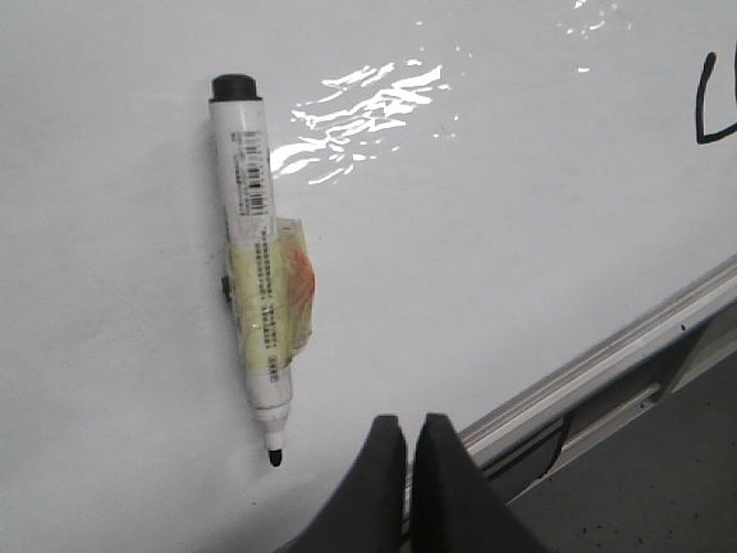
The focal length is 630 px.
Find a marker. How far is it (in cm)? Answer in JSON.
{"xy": [237, 109], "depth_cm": 18.2}
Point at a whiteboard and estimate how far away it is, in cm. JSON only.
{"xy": [495, 173], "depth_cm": 24.3}
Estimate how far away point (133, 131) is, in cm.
19.9
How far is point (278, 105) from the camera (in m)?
0.211
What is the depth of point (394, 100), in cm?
22.3
